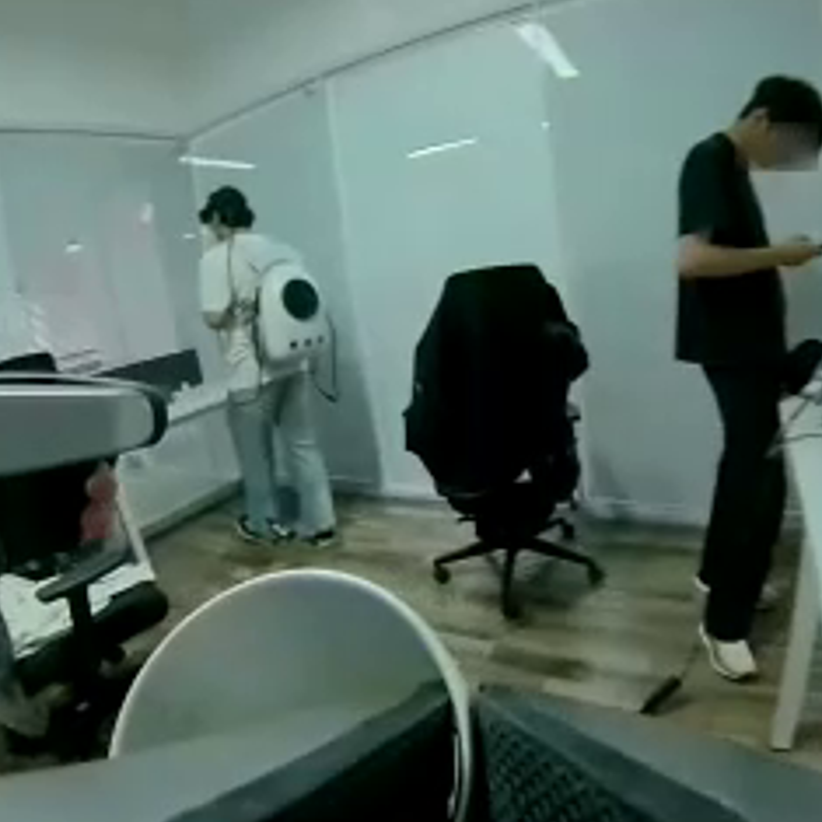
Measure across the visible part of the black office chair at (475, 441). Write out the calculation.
Actual span ≈ 51.2 cm
Endpoints: (405, 446), (573, 435)
Apparent span = √((573 − 405)² + (446 − 435)²) = 168 px
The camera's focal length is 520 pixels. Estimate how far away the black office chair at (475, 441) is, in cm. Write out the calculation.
Distance = focal length × actual span ÷ apparent span = 520 × 51.2 ÷ 168 = 158.5 cm
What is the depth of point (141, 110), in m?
2.319
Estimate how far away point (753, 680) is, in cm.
133.1
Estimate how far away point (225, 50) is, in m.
2.317
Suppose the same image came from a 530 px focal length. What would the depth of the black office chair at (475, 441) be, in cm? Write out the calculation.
Distance = focal length × actual span ÷ apparent span = 530 × 51.2 ÷ 168 = 161.5 cm
